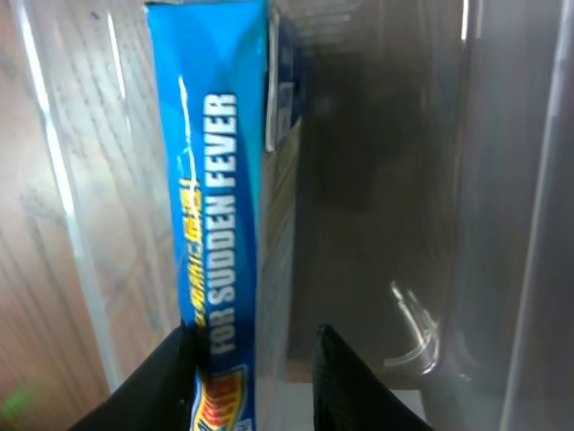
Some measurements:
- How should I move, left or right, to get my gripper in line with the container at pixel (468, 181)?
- Right
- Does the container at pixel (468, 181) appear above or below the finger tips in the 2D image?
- Above
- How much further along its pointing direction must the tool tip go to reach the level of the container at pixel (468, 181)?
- 9.3 centimeters
